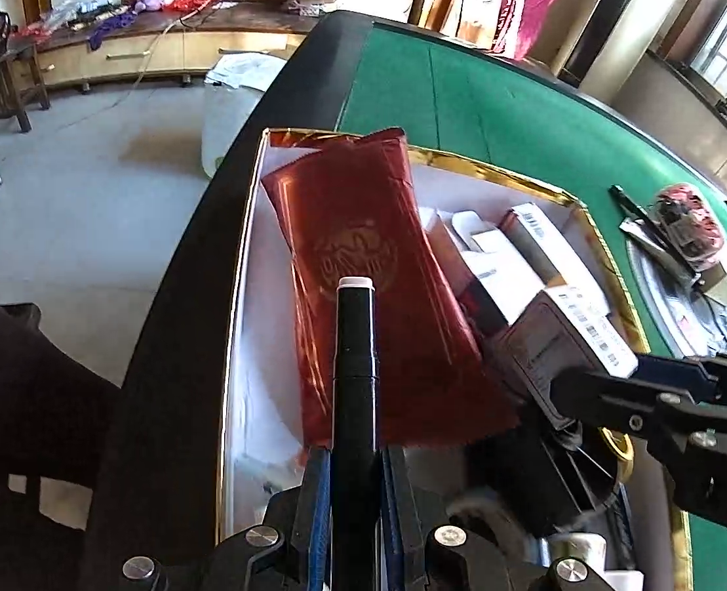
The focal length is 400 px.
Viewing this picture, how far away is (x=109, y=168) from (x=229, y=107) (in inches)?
20.80

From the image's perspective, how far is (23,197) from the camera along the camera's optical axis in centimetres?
106.8

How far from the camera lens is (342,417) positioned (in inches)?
4.47

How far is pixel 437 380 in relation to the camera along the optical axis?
0.484 feet

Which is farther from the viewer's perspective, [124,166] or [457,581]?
[124,166]

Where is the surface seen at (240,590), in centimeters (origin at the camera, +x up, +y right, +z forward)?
(-5.3, -2.3, 5.7)

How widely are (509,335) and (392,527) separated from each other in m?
0.093

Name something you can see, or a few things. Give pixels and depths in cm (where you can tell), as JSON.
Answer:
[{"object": "green felt table", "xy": [480, 105], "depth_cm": 40.4}, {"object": "gold-rimmed white box", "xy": [244, 282]}, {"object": "glossy red foil pouch", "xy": [381, 279]}, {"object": "slim black marker", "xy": [354, 413], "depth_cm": 11.4}]

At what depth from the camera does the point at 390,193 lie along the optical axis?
0.182m

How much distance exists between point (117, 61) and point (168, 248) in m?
1.182

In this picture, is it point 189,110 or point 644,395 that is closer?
point 644,395

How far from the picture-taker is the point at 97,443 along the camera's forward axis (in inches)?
14.23

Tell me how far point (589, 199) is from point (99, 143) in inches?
64.55

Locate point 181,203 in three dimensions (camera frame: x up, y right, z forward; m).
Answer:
(0.308, -0.565, 1.163)

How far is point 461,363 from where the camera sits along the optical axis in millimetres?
147

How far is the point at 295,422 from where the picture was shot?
160 millimetres

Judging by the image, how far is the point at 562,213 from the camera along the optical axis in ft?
0.861

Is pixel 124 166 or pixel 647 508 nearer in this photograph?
pixel 647 508
